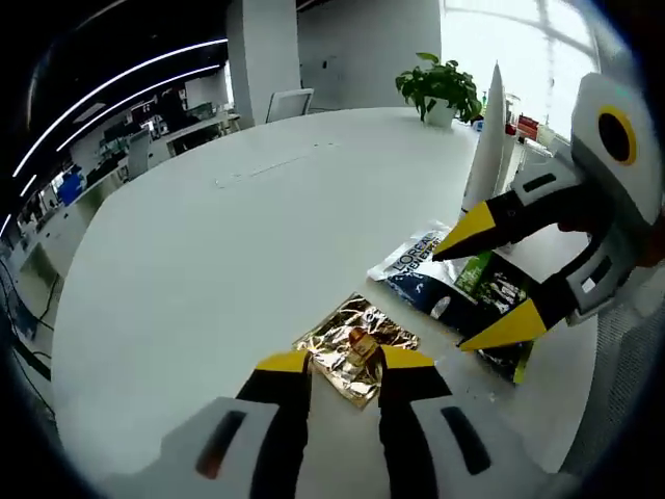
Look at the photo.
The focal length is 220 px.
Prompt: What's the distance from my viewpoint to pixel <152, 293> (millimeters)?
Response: 171 mm

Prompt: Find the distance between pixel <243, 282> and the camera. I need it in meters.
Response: 0.184 m

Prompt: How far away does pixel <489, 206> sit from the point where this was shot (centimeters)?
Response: 11.0 cm

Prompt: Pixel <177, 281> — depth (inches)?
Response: 7.3 in

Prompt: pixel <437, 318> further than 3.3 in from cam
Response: Yes

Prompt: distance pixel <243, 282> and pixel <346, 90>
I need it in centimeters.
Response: 324.8 cm

